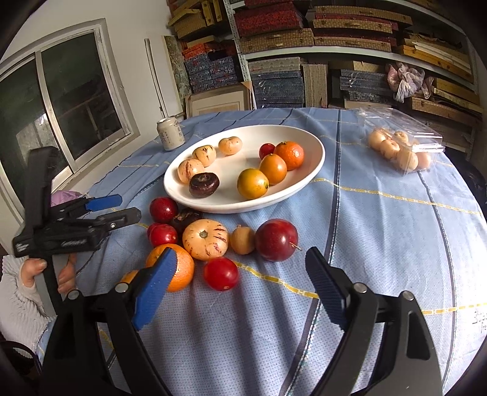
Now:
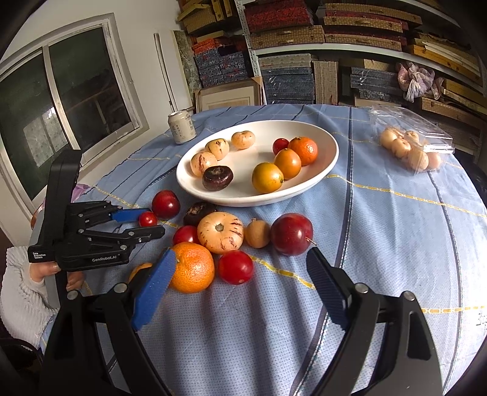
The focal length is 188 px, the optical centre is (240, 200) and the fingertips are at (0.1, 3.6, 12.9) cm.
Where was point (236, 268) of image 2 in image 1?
[221, 274]
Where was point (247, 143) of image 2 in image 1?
[234, 149]
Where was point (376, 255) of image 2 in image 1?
[364, 259]
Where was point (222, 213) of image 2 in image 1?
[207, 220]
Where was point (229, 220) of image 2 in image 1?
[212, 227]
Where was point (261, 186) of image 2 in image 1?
[246, 192]
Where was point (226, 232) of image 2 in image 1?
[210, 238]
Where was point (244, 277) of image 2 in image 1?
[229, 283]
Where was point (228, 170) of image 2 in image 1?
[214, 176]
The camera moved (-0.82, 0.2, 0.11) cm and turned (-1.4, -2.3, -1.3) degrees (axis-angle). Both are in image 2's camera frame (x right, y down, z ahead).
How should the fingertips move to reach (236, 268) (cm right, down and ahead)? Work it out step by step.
In image 1: (221, 274)
Lens distortion: small
Without the rotation = (221, 274) rotated by (1.4, 2.3, 1.3) degrees = (227, 268)
Shift in x = 227 - 236 = -9 px, too small to triangulate
Depth by eye ≈ 14.7 cm
Right of the camera ≈ -0.3 cm
Down from the camera ≈ 5.5 cm
From the fingertips = (right, down, depth) - fingertips = (-0.3, 5.5, 14.7) - (0.1, 3.6, 12.9) = (-0.4, 1.9, 1.8) cm
Between the fingers? no
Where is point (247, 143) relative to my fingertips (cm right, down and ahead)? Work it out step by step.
In image 1: (234, 149)
Lens distortion: small
Without the rotation = (234, 149) rotated by (1.4, 2.3, 1.3) degrees = (243, 144)
Shift in x = 243 - 247 = -4 px, too small to triangulate
Depth by eye ≈ 33.2 cm
Right of the camera ≈ 1.3 cm
Down from the camera ≈ -10.4 cm
From the fingertips = (right, down, depth) - fingertips = (1.3, -10.4, 33.2) - (0.1, 3.6, 12.9) = (1.2, -14.0, 20.3) cm
Between the fingers? no
